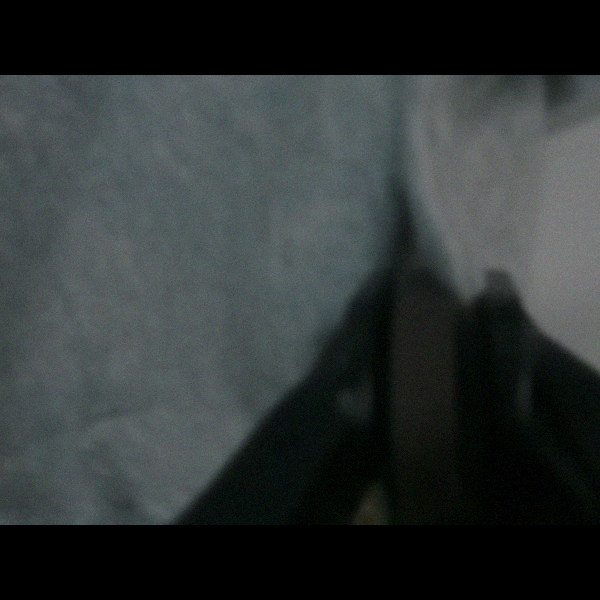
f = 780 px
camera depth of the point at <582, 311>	133 mm
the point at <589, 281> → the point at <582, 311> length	5 mm
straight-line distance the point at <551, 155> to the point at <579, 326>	31 mm
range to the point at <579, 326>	134 mm
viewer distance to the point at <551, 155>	129 mm
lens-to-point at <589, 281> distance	132 mm
